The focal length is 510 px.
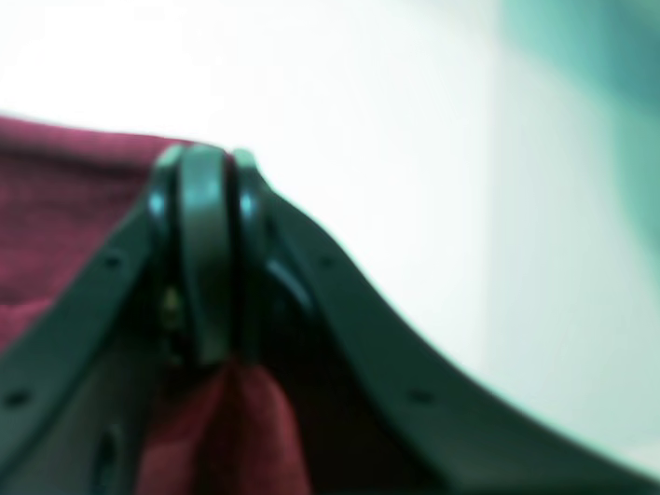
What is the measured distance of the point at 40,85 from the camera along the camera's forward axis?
0.244 meters

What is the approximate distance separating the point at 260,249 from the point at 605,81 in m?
0.435

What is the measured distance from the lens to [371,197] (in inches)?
12.39

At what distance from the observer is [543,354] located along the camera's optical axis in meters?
0.331

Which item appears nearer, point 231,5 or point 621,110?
point 231,5

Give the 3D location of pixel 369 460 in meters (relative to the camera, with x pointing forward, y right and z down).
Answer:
(0.065, 0.004, 0.026)

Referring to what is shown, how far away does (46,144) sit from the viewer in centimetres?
20.9

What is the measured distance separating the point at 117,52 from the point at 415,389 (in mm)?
275

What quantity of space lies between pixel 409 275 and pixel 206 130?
0.142 meters

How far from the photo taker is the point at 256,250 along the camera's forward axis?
0.092 metres

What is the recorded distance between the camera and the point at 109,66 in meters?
0.265

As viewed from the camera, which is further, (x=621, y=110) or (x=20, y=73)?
(x=621, y=110)

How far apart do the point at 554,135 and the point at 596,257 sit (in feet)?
0.295

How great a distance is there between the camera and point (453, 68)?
378mm

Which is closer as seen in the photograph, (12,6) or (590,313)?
(12,6)

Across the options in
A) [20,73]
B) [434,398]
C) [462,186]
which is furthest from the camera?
[462,186]

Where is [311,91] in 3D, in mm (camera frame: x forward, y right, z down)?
(319, -12, -97)

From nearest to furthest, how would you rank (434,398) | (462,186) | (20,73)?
(434,398), (20,73), (462,186)

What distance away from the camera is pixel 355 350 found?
6.8cm

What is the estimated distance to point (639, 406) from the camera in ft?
1.148

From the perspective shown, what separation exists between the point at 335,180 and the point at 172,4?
0.482 feet

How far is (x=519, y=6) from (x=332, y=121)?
8.49 inches

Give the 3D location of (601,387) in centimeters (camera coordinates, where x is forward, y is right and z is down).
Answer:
(34.3, 15.5, 8.2)
